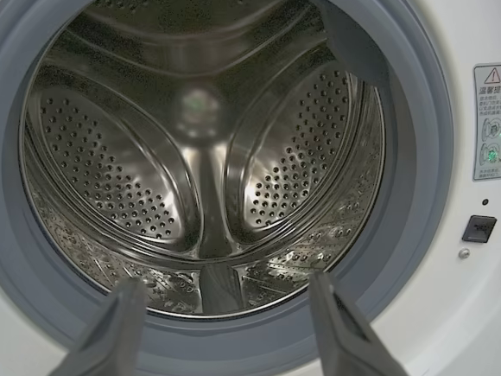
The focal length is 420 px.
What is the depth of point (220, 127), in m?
0.60
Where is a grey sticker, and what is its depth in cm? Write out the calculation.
Location: (491, 121)
Edge pixels: (492, 64), (492, 179)
Apparent size = 179 - 64 = 115 px
Real size: about 8.3 cm
Depth = focal length * real size / apparent size = 420 * 8.3 / 115 = 30.3 cm
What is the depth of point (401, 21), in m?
0.25
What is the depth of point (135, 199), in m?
0.66
